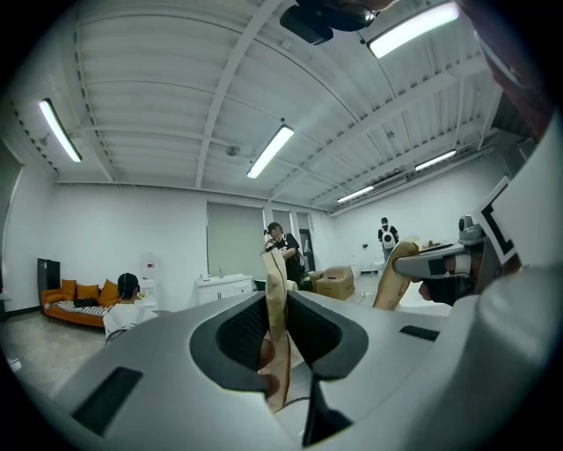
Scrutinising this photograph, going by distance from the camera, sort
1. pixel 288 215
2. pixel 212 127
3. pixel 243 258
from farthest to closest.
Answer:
pixel 288 215 → pixel 243 258 → pixel 212 127

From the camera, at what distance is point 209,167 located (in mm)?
2188

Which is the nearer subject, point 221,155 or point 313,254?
point 221,155

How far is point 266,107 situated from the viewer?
1276 mm

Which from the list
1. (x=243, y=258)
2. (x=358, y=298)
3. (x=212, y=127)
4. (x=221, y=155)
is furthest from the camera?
(x=243, y=258)

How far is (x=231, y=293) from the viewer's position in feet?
6.864

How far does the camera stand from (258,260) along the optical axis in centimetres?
316.9

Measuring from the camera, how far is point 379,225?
142.97 inches

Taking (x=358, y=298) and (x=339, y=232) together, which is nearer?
(x=358, y=298)

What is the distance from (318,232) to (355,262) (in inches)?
66.56

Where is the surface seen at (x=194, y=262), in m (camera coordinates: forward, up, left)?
(2.273, -0.666, 1.607)

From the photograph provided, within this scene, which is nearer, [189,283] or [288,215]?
[189,283]

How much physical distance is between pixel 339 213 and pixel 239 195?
3.530m

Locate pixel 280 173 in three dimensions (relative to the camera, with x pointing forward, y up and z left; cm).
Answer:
(270.8, 116.4, -4.1)

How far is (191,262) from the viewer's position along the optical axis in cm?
223.1

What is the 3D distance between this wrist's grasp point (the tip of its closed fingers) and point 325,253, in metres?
4.756

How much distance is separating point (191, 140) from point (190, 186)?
3.506ft

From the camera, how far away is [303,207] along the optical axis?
445.9 centimetres

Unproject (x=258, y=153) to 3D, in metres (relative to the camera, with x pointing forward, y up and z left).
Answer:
(2.034, 1.234, 0.335)

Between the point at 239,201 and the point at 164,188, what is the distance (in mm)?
1704

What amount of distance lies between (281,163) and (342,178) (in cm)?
172.9

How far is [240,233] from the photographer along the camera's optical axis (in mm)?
3067

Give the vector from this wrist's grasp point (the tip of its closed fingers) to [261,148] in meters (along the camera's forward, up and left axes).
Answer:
(1.844, 1.337, 0.276)

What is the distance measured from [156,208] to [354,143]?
386.0 centimetres

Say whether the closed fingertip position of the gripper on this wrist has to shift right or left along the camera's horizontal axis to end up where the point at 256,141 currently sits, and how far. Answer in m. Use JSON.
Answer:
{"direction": "left", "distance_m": 0.340}

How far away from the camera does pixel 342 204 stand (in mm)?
4583

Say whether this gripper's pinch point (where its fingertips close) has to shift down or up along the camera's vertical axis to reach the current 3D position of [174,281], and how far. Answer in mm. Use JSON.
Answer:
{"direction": "down", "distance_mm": 927}
